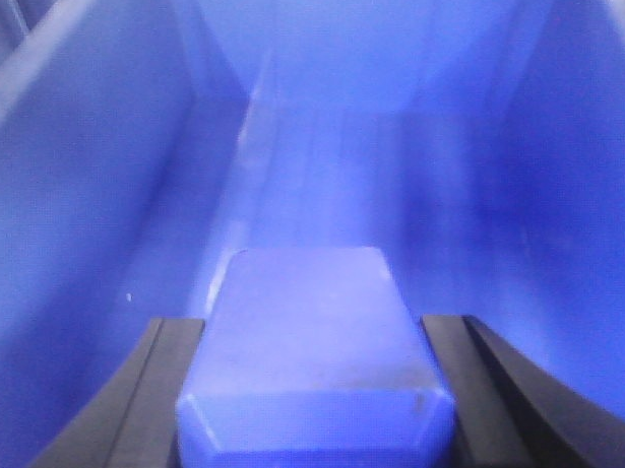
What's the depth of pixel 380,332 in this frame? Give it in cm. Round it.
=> approx. 9 cm
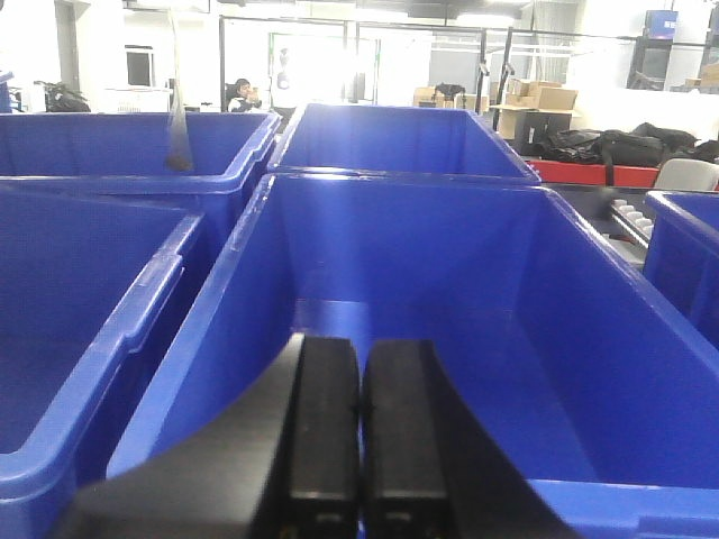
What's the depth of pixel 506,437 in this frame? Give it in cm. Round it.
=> approx. 51 cm
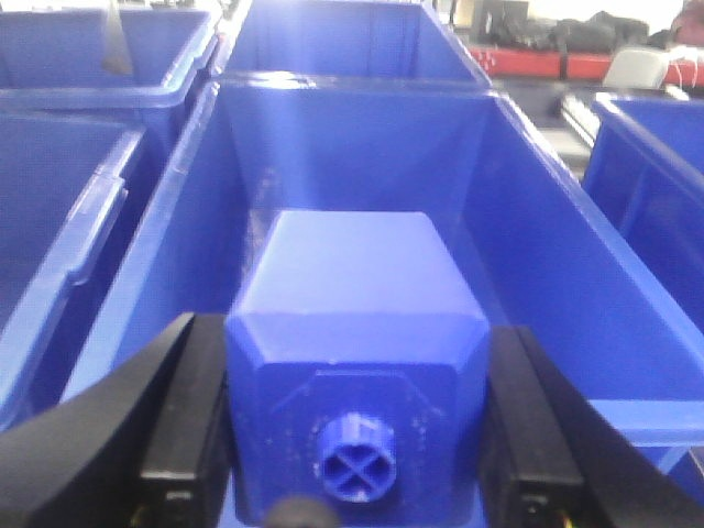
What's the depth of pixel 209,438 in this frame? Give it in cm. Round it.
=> approx. 8 cm
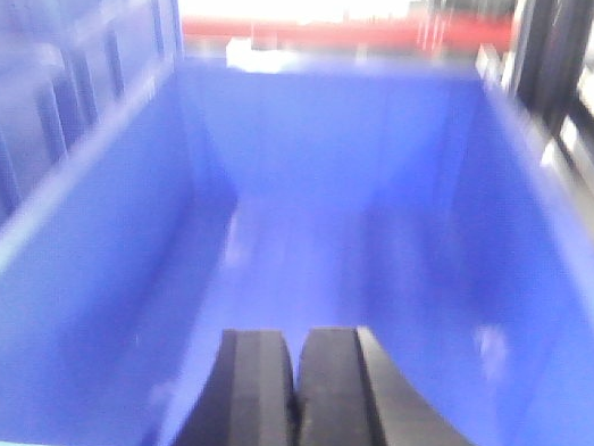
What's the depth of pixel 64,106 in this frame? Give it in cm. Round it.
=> approx. 64 cm
